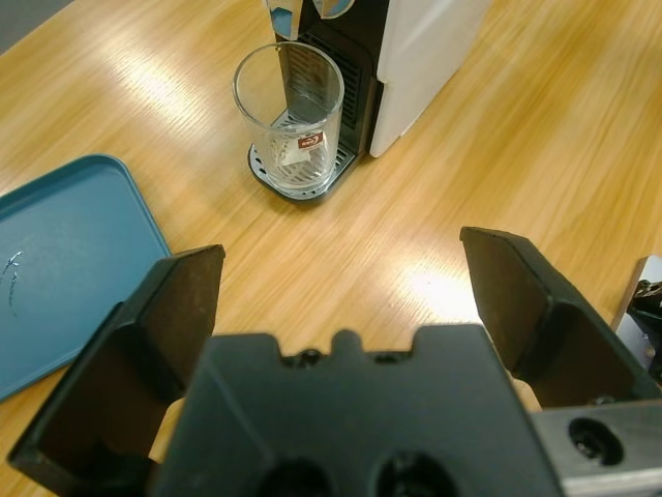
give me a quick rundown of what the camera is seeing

A dark two-jawed gripper is held open over a shiny wood-grain tabletop. Ahead of it, a glass sits on the base of a black and white machine, with a flat blue item off to the left. Part of another object shows at the right edge.

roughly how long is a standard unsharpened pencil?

About 19 cm, or 7.5 inches.

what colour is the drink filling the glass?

No drink, the glass is empty.

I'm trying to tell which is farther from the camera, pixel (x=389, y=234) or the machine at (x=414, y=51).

The more distant is pixel (x=389, y=234).

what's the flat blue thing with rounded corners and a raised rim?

It looks like a tray.

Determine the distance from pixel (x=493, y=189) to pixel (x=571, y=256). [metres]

Close to 0.098 m.

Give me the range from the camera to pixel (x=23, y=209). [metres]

I'd say 0.277 m.

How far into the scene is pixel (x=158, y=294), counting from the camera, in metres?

Pixel (x=158, y=294) sits about 0.079 m away.

